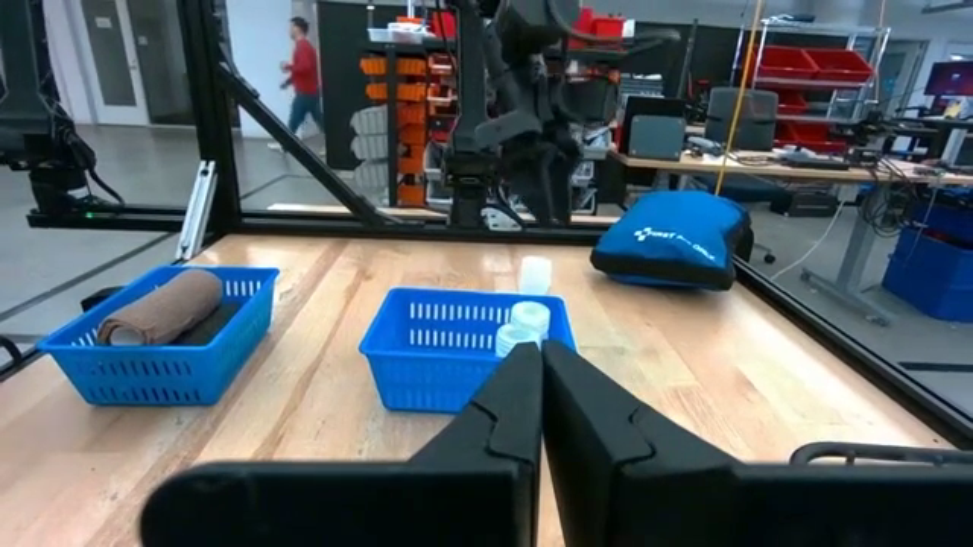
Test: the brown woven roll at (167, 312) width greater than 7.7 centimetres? No
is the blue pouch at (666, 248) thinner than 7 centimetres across No
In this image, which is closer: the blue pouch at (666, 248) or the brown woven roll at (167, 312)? brown woven roll
